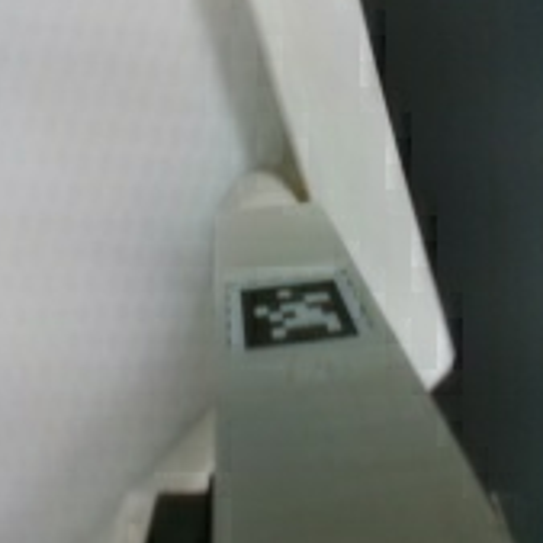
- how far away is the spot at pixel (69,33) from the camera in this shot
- ~161 mm.
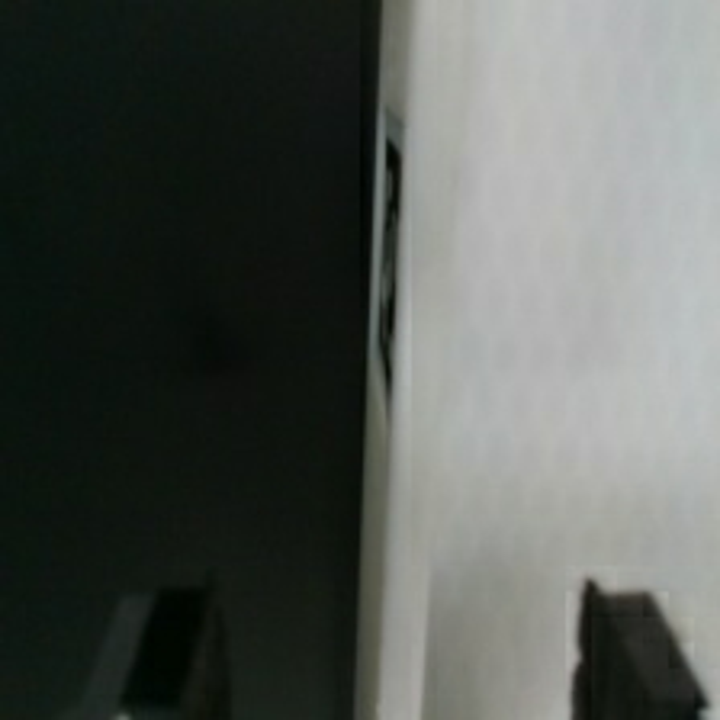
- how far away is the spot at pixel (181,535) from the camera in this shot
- ~101 mm.
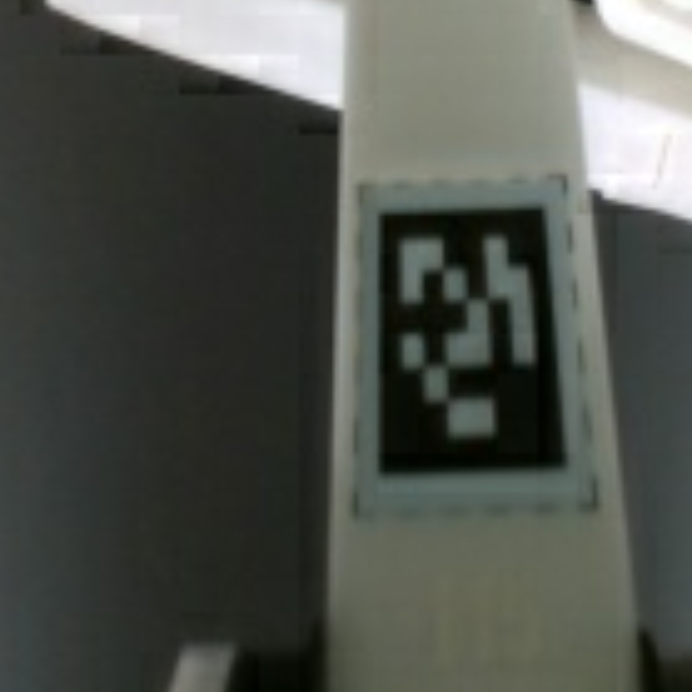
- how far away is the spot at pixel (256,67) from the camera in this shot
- ~240 mm.
